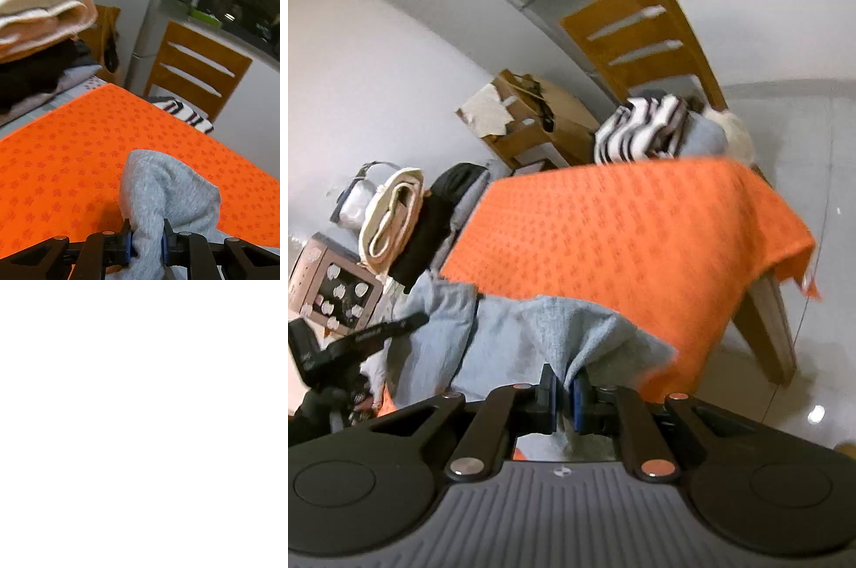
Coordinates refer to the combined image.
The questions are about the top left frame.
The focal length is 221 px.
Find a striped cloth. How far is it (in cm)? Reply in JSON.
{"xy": [188, 113], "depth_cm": 77.2}
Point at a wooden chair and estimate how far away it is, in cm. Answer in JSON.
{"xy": [196, 69], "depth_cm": 91.2}
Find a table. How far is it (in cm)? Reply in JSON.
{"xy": [11, 178], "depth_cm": 22.8}
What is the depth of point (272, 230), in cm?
30.1
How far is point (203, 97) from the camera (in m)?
0.952
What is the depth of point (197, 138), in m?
0.403
